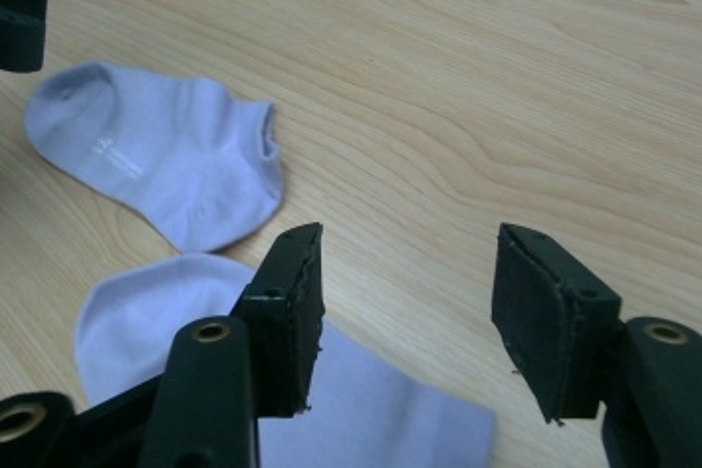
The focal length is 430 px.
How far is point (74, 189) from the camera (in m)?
0.230
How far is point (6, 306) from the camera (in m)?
0.196
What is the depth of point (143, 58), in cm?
28.7
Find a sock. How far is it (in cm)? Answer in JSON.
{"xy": [149, 133], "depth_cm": 23.9}
